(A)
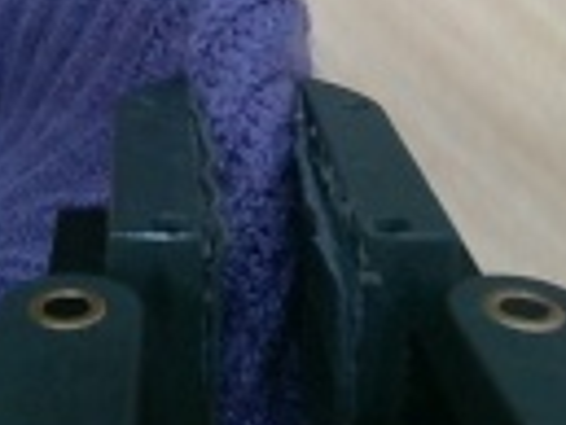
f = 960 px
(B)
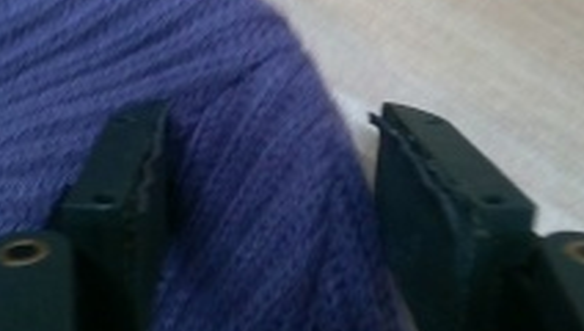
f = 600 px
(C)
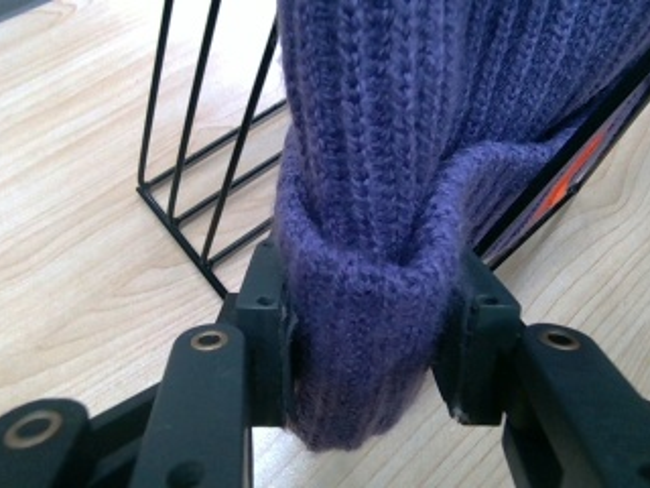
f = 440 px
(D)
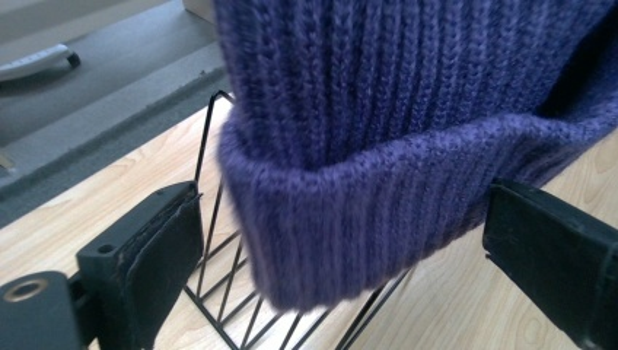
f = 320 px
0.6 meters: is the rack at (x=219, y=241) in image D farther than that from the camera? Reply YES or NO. NO
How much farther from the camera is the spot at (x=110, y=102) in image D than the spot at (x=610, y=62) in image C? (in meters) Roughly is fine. 1.26
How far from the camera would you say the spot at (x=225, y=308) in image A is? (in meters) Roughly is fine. 0.09
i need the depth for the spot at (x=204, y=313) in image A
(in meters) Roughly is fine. 0.08
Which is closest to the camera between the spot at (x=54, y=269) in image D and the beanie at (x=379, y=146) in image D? beanie at (x=379, y=146) in image D
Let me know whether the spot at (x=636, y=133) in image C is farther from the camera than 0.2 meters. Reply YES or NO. YES
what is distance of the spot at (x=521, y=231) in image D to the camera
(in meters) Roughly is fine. 0.07
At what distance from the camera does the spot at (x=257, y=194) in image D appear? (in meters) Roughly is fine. 0.08
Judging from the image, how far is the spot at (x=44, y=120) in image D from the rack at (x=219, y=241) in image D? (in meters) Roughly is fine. 1.39
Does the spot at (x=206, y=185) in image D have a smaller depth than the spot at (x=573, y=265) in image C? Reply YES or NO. NO
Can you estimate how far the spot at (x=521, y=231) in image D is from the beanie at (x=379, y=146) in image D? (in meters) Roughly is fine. 0.04
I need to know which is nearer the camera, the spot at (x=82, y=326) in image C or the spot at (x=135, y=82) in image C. spot at (x=82, y=326) in image C
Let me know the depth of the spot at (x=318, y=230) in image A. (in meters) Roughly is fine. 0.09
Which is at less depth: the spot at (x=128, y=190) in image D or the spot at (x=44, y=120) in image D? spot at (x=128, y=190) in image D
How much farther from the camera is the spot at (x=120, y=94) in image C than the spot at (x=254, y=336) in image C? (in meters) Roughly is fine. 0.20
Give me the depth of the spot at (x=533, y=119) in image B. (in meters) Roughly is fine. 0.12
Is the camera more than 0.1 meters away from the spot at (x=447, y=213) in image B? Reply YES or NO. NO
